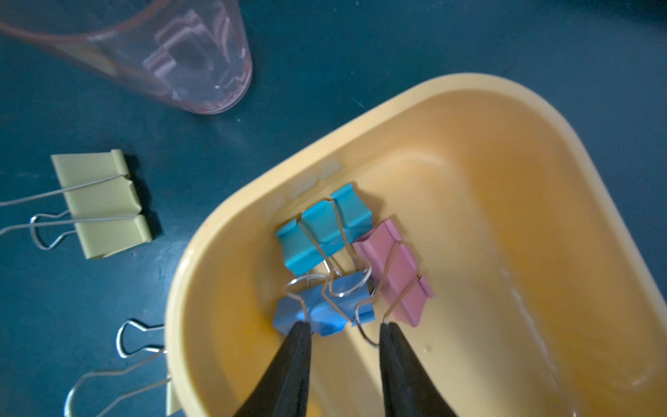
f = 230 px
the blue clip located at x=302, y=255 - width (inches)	1.1
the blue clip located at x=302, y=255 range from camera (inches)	4.9
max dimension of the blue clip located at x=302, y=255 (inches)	2.0
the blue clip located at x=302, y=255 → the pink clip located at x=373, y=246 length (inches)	1.5
